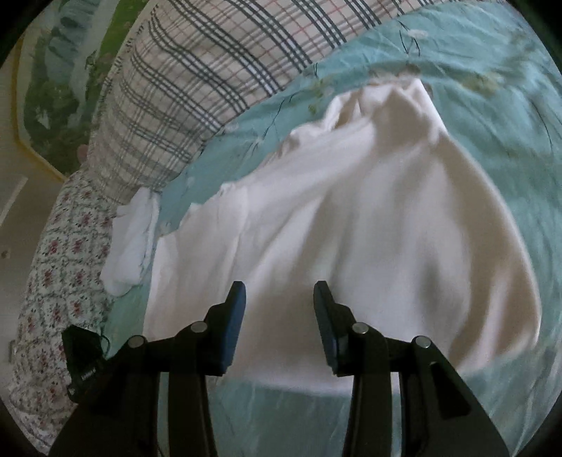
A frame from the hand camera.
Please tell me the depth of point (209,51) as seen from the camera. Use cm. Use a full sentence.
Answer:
Point (209,51) lies at roughly 26.9 cm from the camera.
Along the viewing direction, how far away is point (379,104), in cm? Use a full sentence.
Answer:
Measured from the camera, point (379,104) is 17.6 cm away.
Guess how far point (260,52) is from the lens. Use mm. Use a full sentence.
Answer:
In this image, the depth of point (260,52) is roughly 275 mm.
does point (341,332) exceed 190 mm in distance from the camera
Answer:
Nope
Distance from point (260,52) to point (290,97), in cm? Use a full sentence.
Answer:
The distance of point (290,97) from point (260,52) is about 10.3 cm.
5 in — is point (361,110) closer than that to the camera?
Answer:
Nope
